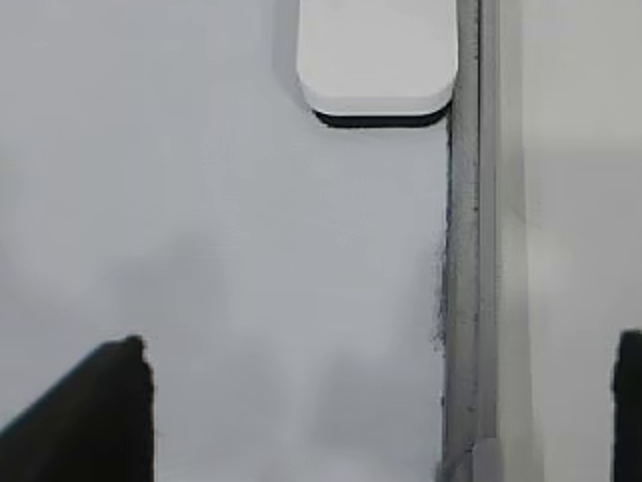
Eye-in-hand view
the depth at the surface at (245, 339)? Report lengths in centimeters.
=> around 33.2 centimeters
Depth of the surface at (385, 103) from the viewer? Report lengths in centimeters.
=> around 35.6 centimeters
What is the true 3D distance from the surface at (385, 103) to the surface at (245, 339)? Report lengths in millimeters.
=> around 99 millimeters
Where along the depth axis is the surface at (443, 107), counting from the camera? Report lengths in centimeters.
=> around 37.0 centimeters
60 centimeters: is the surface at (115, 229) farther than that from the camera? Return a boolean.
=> false
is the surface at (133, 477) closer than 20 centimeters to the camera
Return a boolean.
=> true
